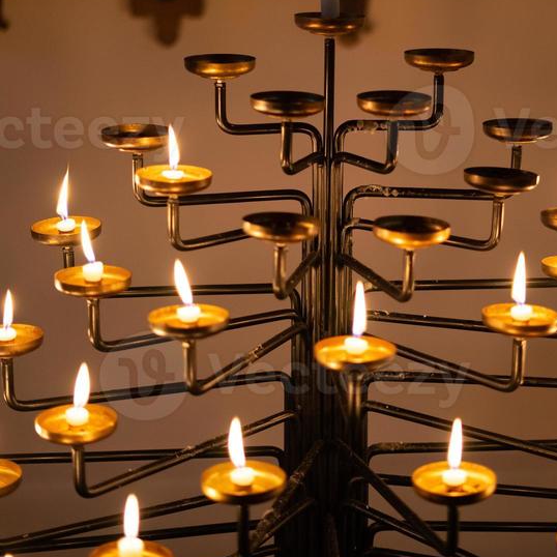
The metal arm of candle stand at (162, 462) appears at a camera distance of 1.4 metres.
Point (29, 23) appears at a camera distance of 2.1 metres.
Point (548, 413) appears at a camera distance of 2.2 metres.
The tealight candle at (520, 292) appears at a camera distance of 1.5 metres.
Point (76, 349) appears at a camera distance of 2.2 metres.
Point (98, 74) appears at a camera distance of 2.1 metres.
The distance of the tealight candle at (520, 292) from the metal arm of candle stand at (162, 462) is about 0.4 metres.
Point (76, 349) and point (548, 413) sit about 0.6 metres from each other.
